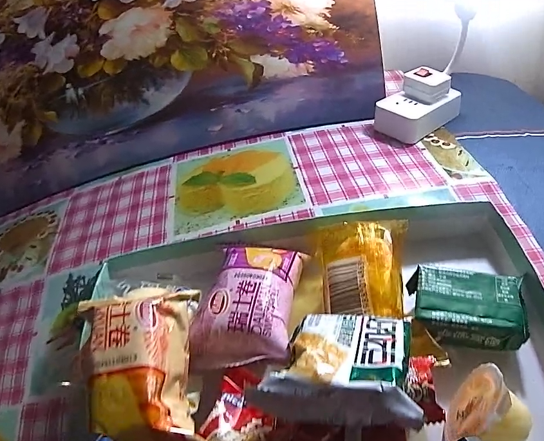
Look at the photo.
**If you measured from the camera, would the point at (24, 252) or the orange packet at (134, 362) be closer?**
The orange packet at (134, 362) is closer to the camera.

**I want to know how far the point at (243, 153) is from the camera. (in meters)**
That's 0.405 m.

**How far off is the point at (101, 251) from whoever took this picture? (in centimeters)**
Looks like 33.2 cm.

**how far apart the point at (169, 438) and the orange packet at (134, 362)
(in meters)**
0.036 m

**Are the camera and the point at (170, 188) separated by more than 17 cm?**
yep

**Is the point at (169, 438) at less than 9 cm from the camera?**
nope

